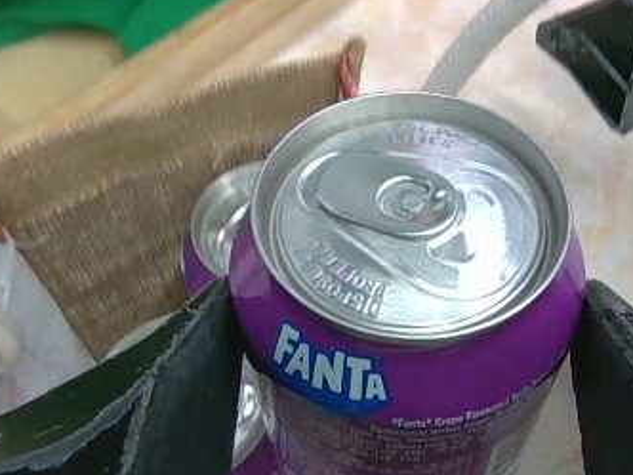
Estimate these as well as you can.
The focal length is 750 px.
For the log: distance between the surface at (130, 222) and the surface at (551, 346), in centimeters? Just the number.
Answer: 18.5
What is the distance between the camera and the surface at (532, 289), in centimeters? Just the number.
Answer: 11.8
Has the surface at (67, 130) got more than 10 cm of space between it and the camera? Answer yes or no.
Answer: yes
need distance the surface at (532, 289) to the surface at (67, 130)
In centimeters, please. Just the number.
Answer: 16.6
